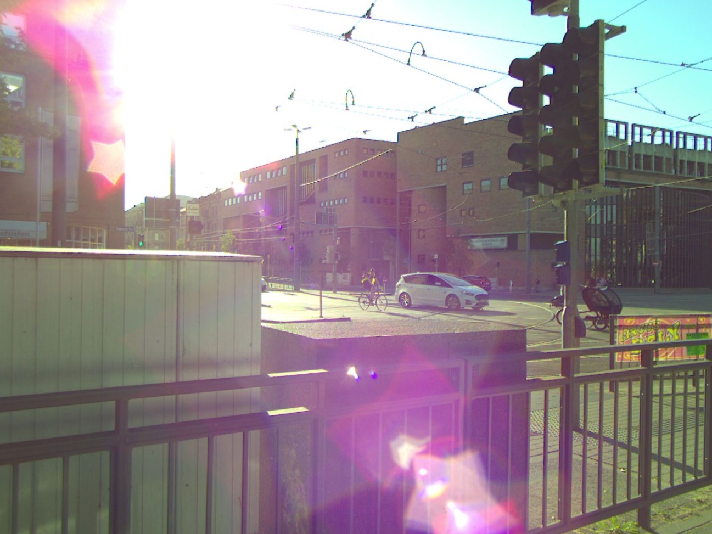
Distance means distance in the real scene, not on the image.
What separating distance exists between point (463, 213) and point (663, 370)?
209 feet

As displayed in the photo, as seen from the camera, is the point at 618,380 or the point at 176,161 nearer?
the point at 618,380

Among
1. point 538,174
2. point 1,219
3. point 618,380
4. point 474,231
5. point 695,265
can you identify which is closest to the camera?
point 538,174

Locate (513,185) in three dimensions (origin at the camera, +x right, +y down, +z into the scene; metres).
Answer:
(1.56, -0.78, 5.58)

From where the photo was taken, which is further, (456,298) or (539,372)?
(456,298)

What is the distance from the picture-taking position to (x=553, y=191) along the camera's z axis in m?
5.31

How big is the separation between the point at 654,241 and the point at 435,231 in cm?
2512

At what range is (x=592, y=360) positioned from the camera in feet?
33.0

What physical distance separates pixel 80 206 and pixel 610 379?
2482 centimetres

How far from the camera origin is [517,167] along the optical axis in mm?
5473

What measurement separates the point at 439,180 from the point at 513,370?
6585 centimetres

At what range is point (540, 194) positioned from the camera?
5428mm

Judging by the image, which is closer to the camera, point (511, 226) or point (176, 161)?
point (176, 161)

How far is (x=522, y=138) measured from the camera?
562 centimetres

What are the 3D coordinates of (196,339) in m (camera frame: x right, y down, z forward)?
(-3.57, 1.56, 11.79)

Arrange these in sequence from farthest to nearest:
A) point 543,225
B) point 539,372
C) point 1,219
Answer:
1. point 543,225
2. point 1,219
3. point 539,372

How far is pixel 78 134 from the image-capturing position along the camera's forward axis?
83.5ft

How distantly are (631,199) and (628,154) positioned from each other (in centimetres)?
676

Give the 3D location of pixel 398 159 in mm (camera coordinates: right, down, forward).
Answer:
(5931, -14692, 77995)

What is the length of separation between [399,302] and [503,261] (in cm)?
4245

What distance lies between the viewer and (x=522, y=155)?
18.1 ft

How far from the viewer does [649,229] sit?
6222 centimetres

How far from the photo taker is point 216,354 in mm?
9757
